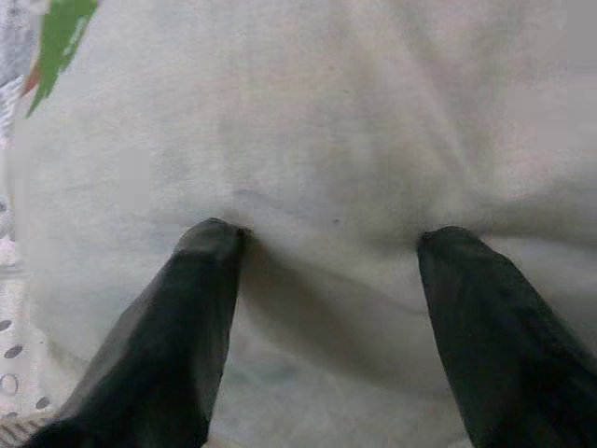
Q: Let me know how far beyond the spot at column 243, row 114 the spot at column 48, row 126 sits along the viewing direction. Answer in centimeters.
A: 2.3
Q: The spot at column 274, row 198 — depth? Answer in centimeters.
A: 9.0
Q: The spot at column 239, row 226 is how far from the camera? Answer in centimeters.
A: 9.6
Q: Checking: how far is the spot at column 397, row 196 from my camera right now? Answer in centimeters.
A: 9.0
